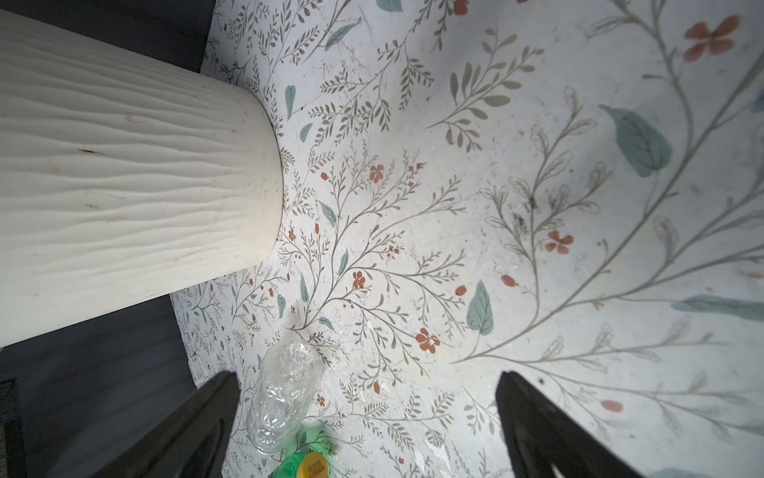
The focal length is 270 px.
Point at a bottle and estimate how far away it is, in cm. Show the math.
Position in the image: (290, 371)
Opposite edges: (255, 385), (308, 406)
Apparent span = √((308 − 255)² + (406 − 385)²) = 57 px
Physical span ≈ 6.2 cm
Distance from the camera = focal length × physical span / apparent span = 270 × 6.2 / 57 = 29.4 cm
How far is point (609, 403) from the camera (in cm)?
13.4
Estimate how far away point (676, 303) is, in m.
0.114
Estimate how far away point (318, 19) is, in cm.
23.1
